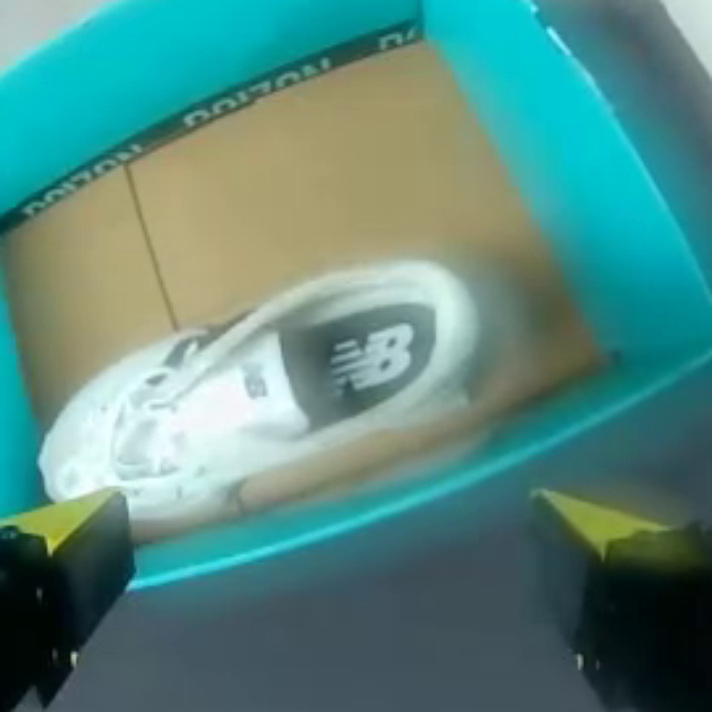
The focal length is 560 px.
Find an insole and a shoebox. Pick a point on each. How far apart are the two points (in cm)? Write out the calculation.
Insole: at (348, 363), depth: about 29.3 cm
Shoebox: at (332, 95), depth: about 38.5 cm
Offset in the image plane: about 18.2 cm
Depth offset = 38.5 - 29.3 = 9.2 cm
Total distance = sqrt(offset in the image plane^2 + depth offset^2) = sqrt(18.2^2 + 9.2^2) = 20.4 cm
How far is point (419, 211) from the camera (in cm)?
36.1
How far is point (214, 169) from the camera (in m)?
0.391
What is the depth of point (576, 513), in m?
0.092
